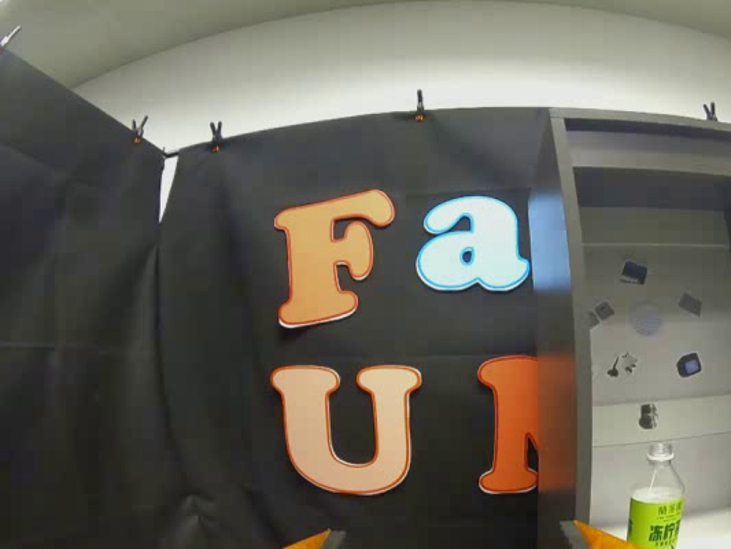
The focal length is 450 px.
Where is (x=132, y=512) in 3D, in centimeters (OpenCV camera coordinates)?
(-51.7, 51.9, 69.2)

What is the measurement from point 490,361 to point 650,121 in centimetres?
56.1

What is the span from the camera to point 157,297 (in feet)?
3.183

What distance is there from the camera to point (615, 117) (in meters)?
0.420

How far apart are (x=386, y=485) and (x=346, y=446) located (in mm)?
123

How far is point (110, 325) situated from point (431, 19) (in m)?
1.876

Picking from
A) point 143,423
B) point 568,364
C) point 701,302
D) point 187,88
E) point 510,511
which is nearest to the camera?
point 568,364

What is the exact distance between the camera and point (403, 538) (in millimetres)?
753

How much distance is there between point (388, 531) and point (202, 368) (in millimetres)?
586

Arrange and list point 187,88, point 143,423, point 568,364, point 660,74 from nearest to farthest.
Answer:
point 568,364
point 143,423
point 660,74
point 187,88

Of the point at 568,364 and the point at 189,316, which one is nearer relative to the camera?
the point at 568,364

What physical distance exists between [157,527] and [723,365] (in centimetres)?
117.0

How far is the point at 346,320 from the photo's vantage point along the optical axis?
0.913 m

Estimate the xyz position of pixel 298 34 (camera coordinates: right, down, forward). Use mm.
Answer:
(-390, -1356, 1875)

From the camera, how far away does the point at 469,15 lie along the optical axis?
1.670 m

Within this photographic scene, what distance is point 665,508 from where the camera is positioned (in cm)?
31.3

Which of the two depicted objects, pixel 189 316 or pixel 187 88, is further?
pixel 187 88

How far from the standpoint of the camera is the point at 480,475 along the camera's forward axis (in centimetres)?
73.8

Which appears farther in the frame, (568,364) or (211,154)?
(211,154)

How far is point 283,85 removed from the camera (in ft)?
5.878

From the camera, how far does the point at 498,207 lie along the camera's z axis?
89.2 centimetres

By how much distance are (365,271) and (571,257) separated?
57.6 centimetres

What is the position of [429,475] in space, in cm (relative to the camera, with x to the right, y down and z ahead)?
(11.6, 44.7, 77.1)
